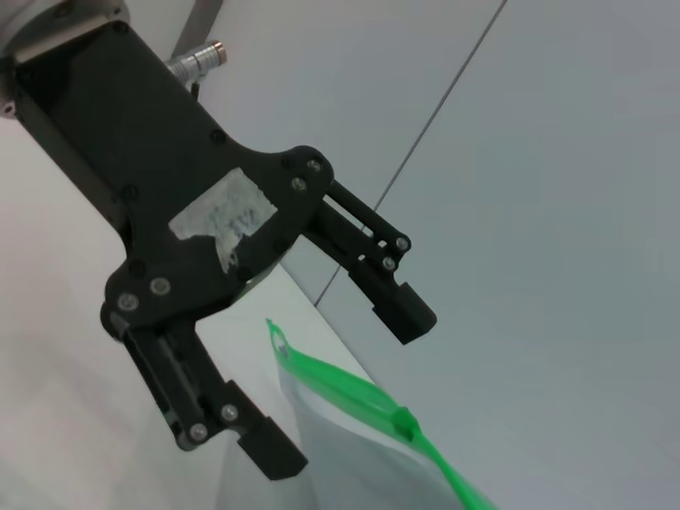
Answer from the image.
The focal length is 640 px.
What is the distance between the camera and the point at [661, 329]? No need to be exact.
Around 43 centimetres.
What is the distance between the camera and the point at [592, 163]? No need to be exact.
Around 47 centimetres.
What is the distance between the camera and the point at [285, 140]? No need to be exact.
Around 70 centimetres.
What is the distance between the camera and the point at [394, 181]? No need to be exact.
Around 60 centimetres.
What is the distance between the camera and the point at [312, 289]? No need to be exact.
Around 67 centimetres.
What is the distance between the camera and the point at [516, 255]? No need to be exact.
Around 51 centimetres.
